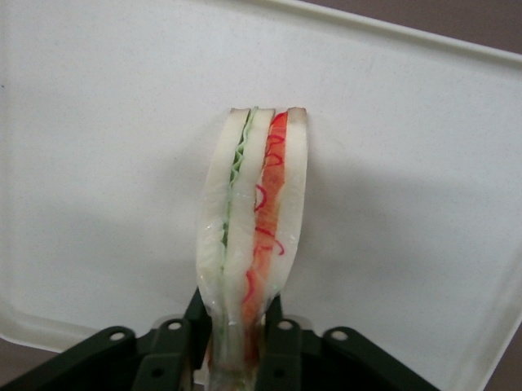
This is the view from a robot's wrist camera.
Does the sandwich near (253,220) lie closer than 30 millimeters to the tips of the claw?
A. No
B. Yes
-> A
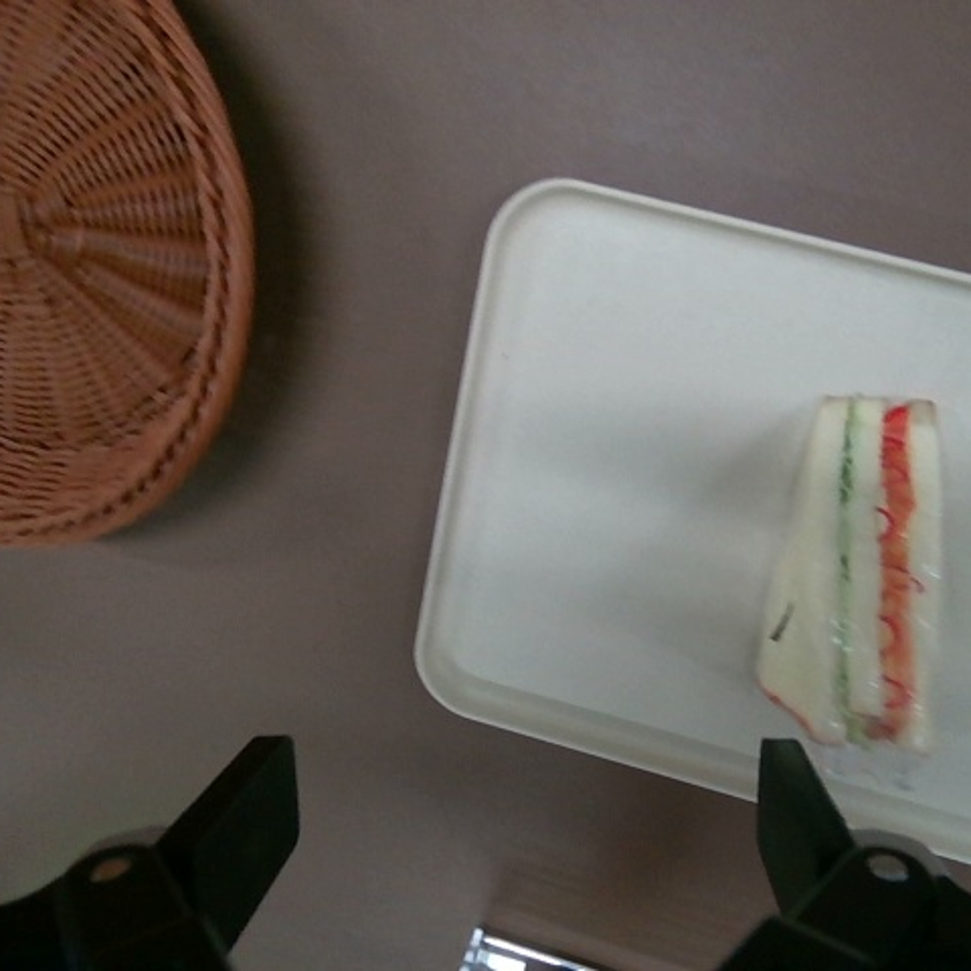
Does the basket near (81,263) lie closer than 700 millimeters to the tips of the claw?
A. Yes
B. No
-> A
